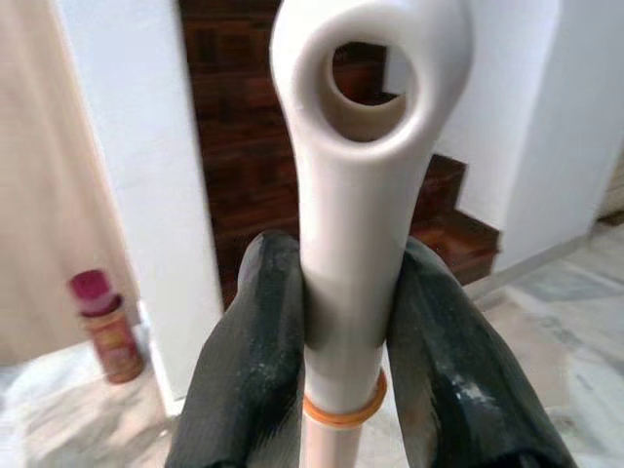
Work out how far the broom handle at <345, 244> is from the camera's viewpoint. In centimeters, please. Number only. 6.9
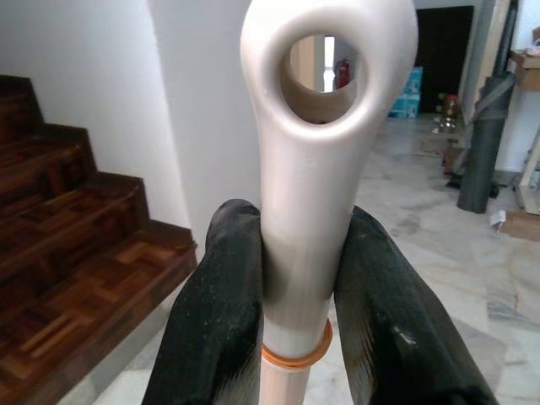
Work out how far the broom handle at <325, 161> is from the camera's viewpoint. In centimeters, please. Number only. 6.3
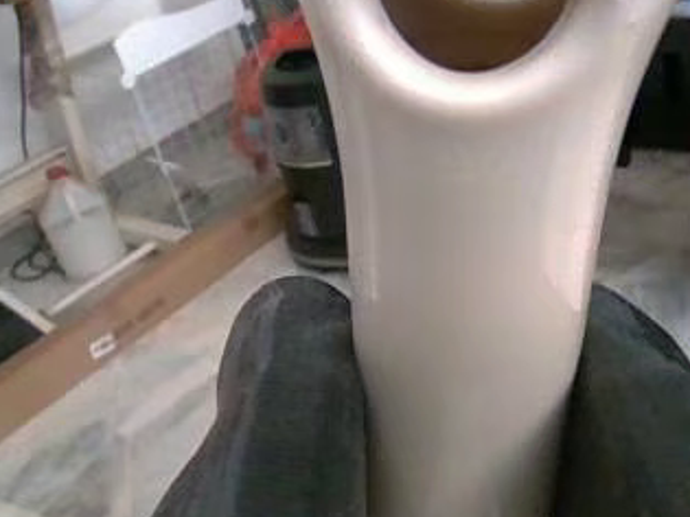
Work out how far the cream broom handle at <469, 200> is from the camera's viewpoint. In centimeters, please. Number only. 6.5
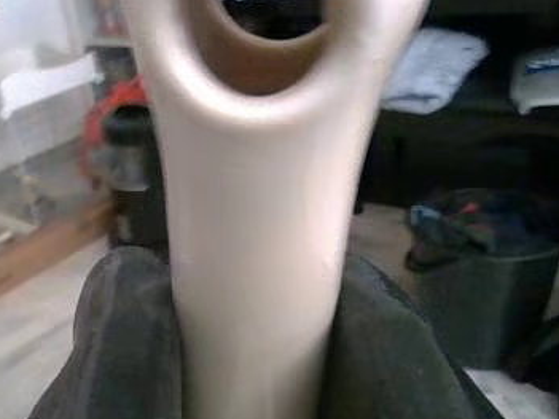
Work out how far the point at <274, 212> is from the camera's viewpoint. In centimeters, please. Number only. 6.7
